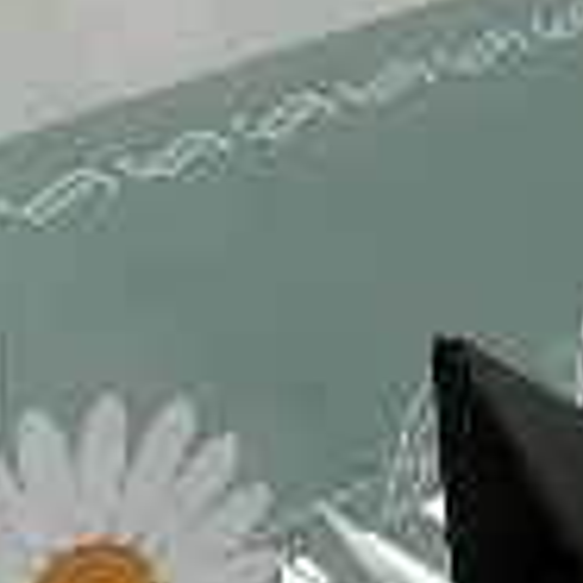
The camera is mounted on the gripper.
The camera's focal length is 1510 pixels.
Give me the range from the camera to the spot at pixel 222,21.
Answer:
The depth of the spot at pixel 222,21 is 0.389 meters.
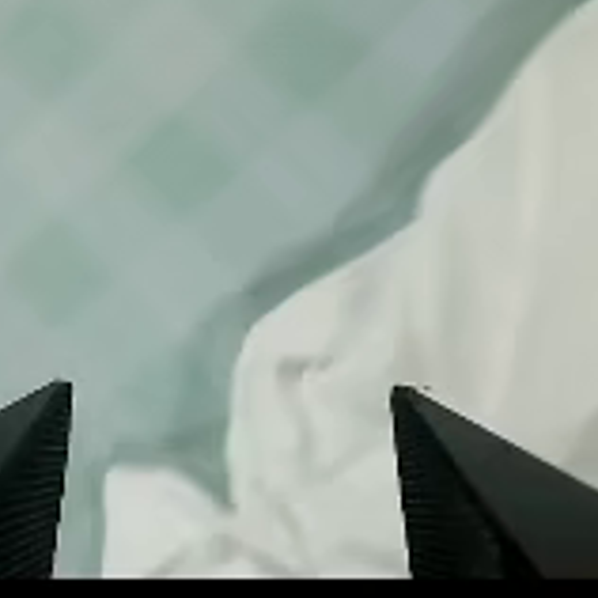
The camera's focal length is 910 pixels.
Give me the range from the camera to the spot at pixel 194,39.
Answer:
The depth of the spot at pixel 194,39 is 0.361 meters.
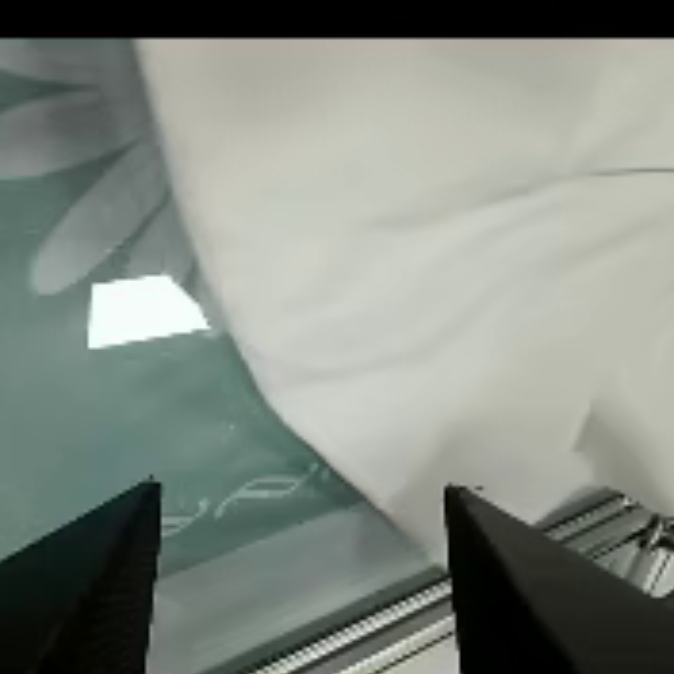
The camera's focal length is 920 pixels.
Give me the range from the camera to the spot at pixel 434,476.
Answer:
The depth of the spot at pixel 434,476 is 0.299 meters.
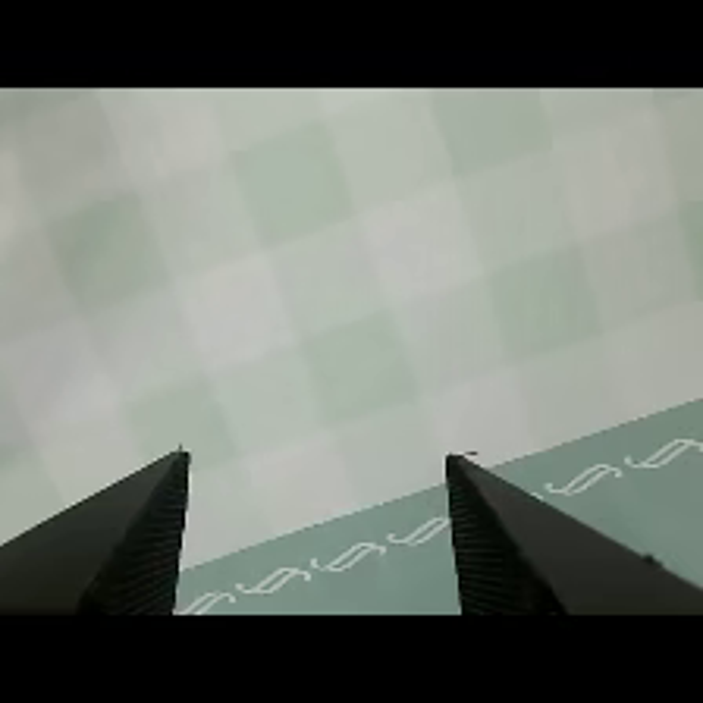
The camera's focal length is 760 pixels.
Give me the range from the camera to the spot at pixel 23,280.
Answer:
The depth of the spot at pixel 23,280 is 0.294 meters.
